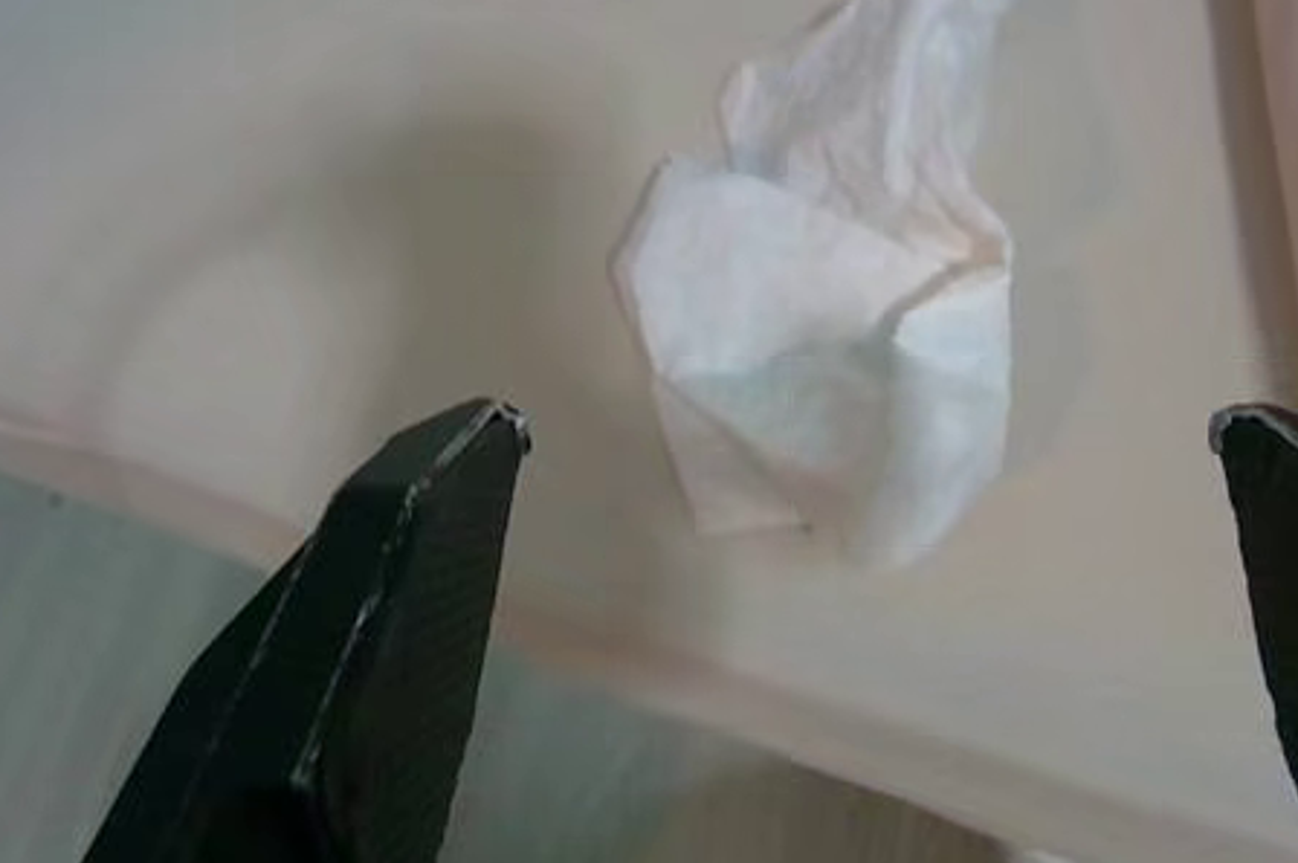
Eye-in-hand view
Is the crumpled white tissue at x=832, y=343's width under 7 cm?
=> no
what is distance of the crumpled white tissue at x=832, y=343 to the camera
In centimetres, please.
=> roughly 26.3 cm
